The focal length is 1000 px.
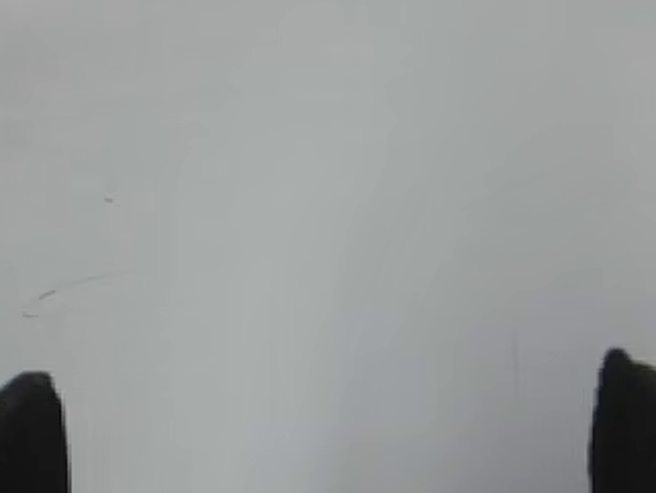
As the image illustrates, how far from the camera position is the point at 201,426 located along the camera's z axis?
0.35 metres

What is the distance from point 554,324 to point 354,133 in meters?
0.12

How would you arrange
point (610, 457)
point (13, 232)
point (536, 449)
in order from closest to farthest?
1. point (610, 457)
2. point (536, 449)
3. point (13, 232)

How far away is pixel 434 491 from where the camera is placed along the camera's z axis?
33.7 cm

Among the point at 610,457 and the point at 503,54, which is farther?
the point at 503,54

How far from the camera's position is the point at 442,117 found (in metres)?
0.42

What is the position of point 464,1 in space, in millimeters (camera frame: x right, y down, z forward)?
(63, -113, 460)

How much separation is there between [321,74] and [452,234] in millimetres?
100

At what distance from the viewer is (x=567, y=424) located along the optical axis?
0.35m

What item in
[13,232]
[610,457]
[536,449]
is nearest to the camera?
[610,457]

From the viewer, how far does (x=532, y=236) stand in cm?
38.9

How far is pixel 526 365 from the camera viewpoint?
0.36 metres

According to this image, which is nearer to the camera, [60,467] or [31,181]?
[60,467]

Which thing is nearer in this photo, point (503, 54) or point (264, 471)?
point (264, 471)

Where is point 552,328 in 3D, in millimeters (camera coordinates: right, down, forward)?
(82, 30, 367)

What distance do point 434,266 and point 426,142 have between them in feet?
0.20

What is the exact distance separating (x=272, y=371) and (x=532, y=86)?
170mm

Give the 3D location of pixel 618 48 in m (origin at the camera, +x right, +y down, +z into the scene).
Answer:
(0.128, -0.087, 0.439)

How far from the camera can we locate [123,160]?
1.373ft

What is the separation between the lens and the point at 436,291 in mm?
377

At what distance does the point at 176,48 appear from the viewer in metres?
0.45

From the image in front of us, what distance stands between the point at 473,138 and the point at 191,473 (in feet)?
0.58

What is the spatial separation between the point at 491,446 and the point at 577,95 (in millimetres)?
164
